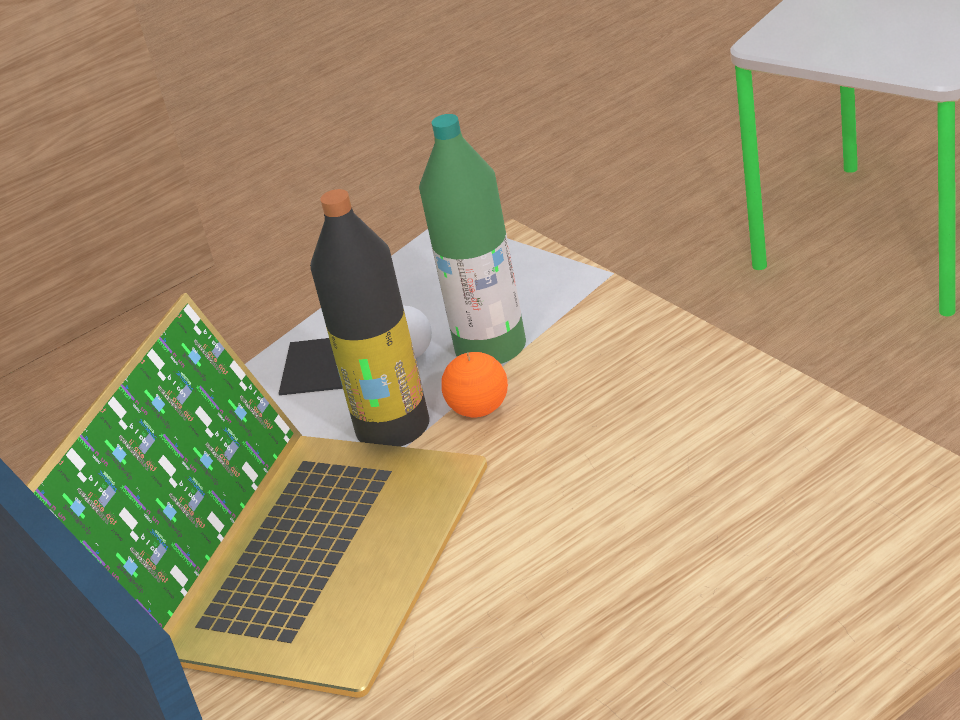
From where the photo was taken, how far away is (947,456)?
1.760m

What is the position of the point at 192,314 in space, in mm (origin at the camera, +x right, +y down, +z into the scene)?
(-319, -50, 1874)

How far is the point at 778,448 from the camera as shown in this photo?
1.814 metres

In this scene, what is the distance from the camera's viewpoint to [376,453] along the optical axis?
1.903 meters

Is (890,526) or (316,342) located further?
(316,342)

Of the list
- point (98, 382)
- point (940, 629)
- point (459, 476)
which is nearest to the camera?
point (940, 629)

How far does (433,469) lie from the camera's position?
6.114 ft

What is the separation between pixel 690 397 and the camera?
1909 mm

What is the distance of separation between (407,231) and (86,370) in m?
0.723

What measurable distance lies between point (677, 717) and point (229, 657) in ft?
1.486

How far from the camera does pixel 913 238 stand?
3.226 meters

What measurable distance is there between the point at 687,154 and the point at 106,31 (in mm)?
1237

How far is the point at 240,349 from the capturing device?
10.845 ft

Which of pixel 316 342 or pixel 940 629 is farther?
pixel 316 342

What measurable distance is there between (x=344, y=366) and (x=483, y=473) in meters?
0.194

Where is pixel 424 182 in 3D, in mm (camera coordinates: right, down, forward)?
(-63, -200, 1905)

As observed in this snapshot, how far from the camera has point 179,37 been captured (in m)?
4.556

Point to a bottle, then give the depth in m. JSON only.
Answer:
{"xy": [470, 246], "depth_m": 1.920}
